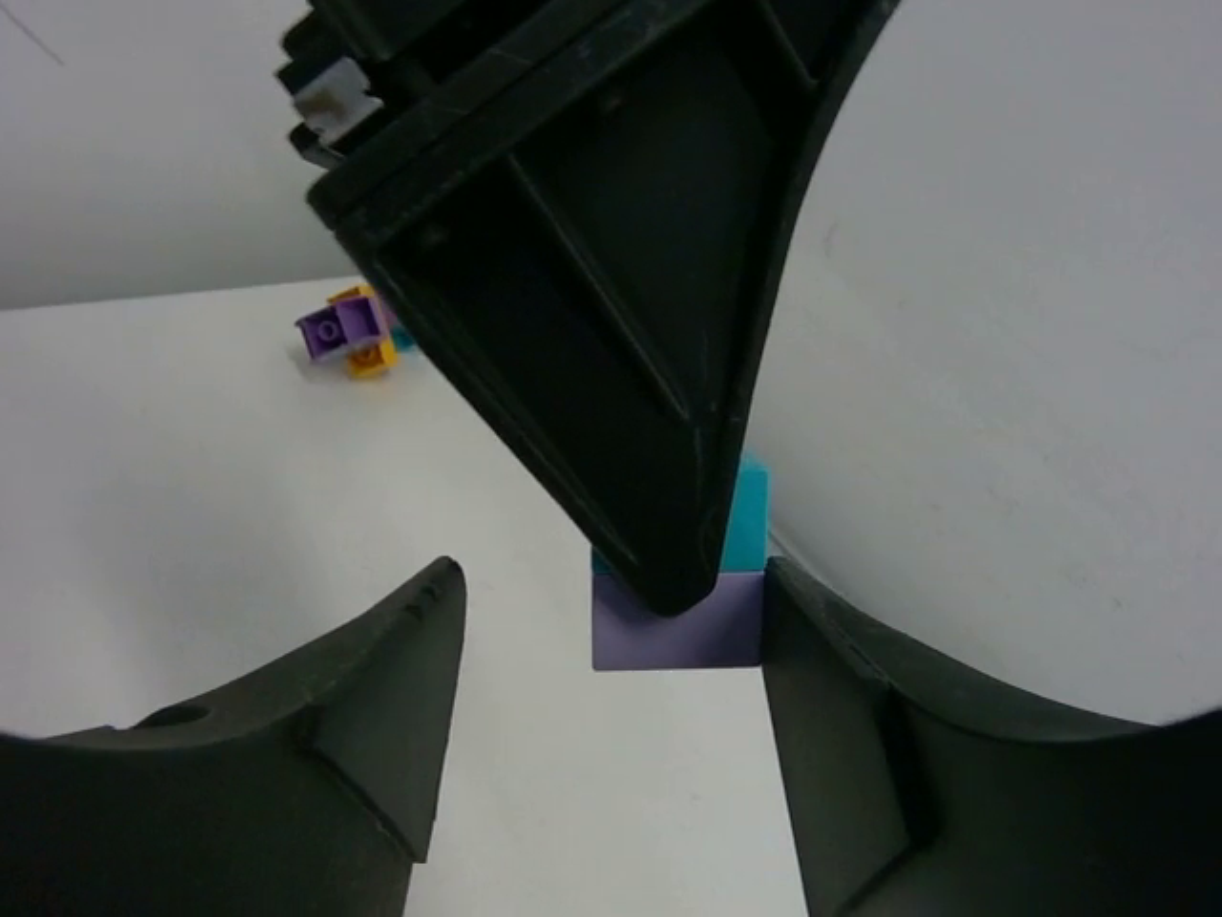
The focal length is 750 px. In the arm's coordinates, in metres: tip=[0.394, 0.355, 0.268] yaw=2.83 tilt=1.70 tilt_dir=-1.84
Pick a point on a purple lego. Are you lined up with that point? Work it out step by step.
Purple lego: at (715, 635)
Spot straight below the gripper: (610, 581)
Offset right in the picture ≈ 0.017 m
Offset up in the picture ≈ -0.014 m
Picture right, in the arm's axes = (cos(yaw), sin(yaw)) = (cos(2.83), sin(2.83)) = (-0.952, 0.307)
Picture up, in the arm's axes = (-sin(yaw), cos(yaw)) = (-0.307, -0.952)
Move = offset right × picture right + offset up × picture up = 0.017 × (-0.952, 0.307) + (-0.014) × (-0.307, -0.952) = (-0.012, 0.019) m
New position = tip + move = (0.394, 0.355) + (-0.012, 0.019) = (0.382, 0.374) m
Length of the move = √((-0.012)² + 0.019²) = 0.022 m
Lined up (within 0.02 m)? 0.022 ≥ 0.02, so no
